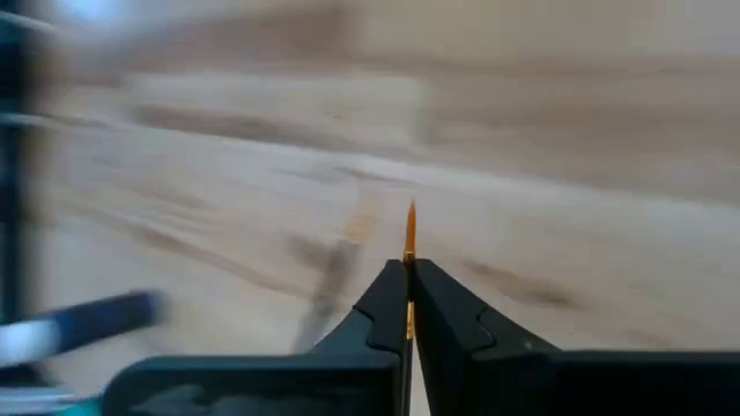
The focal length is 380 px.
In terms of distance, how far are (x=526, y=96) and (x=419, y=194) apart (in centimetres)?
6.8

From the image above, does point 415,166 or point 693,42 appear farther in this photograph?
point 415,166

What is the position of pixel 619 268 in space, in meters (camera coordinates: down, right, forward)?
(0.025, 0.099, 0.152)

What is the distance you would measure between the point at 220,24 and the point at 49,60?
11.42 inches

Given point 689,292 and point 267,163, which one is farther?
point 267,163

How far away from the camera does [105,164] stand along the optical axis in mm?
359

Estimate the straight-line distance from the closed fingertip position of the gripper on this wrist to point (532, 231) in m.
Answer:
0.084

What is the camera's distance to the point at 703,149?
0.136 meters

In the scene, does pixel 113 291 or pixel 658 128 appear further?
pixel 113 291

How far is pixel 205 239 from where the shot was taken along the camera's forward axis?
287 mm

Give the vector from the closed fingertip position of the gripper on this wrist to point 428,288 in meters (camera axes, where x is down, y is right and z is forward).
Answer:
(-0.001, 0.001, -0.027)

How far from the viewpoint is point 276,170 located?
245mm

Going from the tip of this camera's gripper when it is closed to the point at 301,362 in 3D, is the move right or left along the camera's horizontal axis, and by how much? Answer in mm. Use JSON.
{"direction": "left", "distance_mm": 18}

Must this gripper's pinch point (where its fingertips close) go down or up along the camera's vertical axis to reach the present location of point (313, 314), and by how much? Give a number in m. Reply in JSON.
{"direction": "down", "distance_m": 0.049}

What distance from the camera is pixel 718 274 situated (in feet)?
0.447

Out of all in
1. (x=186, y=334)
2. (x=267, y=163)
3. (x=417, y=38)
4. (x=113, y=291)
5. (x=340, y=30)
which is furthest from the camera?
(x=113, y=291)

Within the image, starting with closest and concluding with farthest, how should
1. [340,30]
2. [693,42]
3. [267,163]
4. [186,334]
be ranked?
[693,42]
[340,30]
[267,163]
[186,334]

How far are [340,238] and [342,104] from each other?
0.078 meters

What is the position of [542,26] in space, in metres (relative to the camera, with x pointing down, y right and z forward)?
(-0.078, 0.071, 0.161)

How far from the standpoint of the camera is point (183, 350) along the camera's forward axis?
0.310 m

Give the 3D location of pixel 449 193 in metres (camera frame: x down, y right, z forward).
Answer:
(-0.007, 0.036, 0.187)

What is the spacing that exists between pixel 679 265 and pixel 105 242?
1.464ft

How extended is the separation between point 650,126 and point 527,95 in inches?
1.90

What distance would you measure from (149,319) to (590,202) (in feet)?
1.113

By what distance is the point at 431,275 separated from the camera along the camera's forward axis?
0.295 ft

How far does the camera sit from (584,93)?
6.07 inches

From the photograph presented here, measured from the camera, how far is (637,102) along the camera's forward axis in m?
0.145
